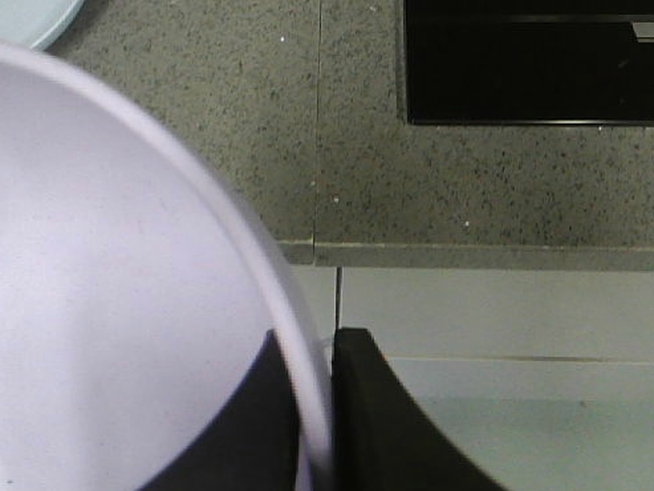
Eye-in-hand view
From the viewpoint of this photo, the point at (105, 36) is 0.466 m away.
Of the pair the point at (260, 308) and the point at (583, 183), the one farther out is the point at (583, 183).
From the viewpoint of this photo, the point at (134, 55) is 0.459 m away.
